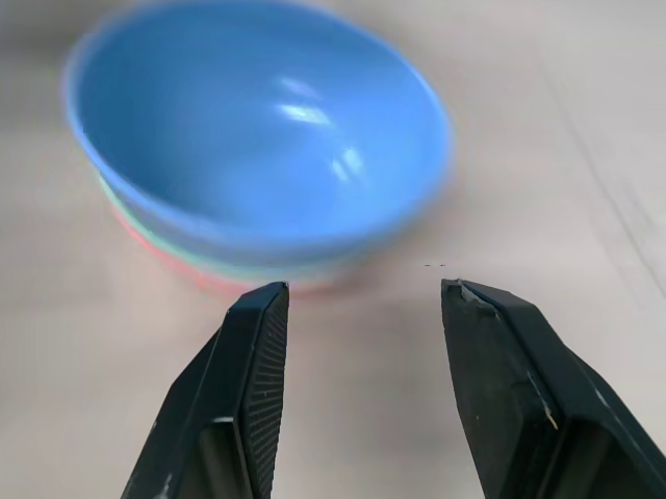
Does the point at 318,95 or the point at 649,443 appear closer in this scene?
the point at 649,443

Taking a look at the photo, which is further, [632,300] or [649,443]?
[632,300]

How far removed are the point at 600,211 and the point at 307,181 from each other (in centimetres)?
22.0

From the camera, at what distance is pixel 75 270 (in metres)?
0.183

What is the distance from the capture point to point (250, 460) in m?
0.062

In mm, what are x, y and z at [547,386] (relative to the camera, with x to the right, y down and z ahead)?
(32, 20, 60)

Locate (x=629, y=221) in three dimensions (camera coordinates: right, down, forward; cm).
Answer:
(21.6, -2.0, 29.0)

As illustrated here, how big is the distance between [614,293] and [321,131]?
0.213 metres

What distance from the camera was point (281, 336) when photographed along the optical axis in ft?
0.293

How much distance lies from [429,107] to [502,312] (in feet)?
0.494

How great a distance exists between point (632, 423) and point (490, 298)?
2.8 centimetres

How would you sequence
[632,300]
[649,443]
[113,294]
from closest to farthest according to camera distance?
[649,443] < [113,294] < [632,300]

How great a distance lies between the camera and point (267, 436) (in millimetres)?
71

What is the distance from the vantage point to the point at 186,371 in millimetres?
66

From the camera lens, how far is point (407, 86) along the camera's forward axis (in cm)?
20.3

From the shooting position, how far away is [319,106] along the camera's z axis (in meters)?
0.216

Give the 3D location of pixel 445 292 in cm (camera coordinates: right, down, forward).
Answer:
(2.9, 1.0, 9.9)

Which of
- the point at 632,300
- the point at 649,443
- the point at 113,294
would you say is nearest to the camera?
the point at 649,443

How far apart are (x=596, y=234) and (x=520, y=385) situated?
0.884 ft

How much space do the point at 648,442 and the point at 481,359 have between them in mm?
26

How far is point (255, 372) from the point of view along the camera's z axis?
2.55 inches

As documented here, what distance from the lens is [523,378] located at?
6.1 cm
